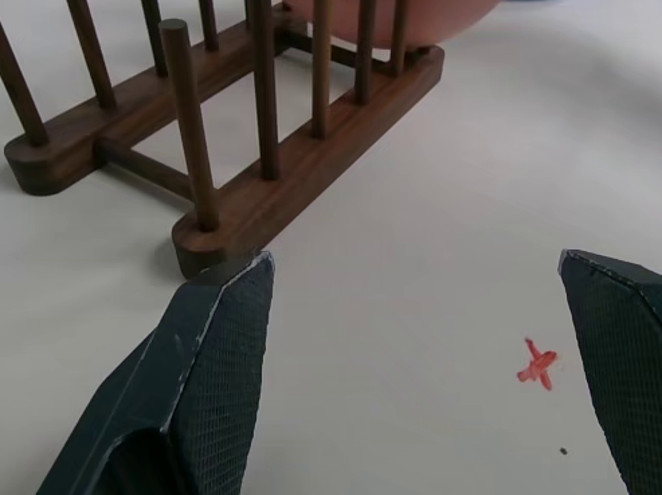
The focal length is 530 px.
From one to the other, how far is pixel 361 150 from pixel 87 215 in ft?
0.432

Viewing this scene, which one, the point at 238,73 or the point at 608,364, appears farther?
the point at 238,73

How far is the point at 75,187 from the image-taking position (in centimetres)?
24.9

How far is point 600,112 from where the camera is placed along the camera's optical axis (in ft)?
1.045

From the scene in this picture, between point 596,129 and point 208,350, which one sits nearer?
point 208,350

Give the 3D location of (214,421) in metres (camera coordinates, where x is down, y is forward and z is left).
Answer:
(0.023, 0.072, 0.015)

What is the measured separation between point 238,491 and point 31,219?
0.195 metres

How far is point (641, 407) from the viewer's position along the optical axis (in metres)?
0.073

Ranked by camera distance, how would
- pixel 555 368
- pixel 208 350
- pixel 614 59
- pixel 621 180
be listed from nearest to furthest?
pixel 208 350 < pixel 555 368 < pixel 621 180 < pixel 614 59

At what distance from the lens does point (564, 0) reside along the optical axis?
0.454 m

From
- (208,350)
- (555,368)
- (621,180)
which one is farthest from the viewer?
(621,180)

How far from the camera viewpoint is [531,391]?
0.180 metres

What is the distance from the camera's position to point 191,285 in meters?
0.083

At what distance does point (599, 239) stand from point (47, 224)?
241 mm

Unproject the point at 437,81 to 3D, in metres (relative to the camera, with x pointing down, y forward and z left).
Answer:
(-0.106, 0.332, -0.068)

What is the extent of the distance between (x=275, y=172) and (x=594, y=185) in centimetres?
16.3

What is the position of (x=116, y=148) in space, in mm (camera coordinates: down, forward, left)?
(-46, 253, 99)

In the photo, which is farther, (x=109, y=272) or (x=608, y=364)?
(x=109, y=272)

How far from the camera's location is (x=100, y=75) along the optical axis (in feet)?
0.846

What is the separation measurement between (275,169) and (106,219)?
0.246 ft

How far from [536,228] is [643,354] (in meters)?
0.177

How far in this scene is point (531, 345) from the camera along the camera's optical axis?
194 millimetres

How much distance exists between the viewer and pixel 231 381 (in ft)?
0.258
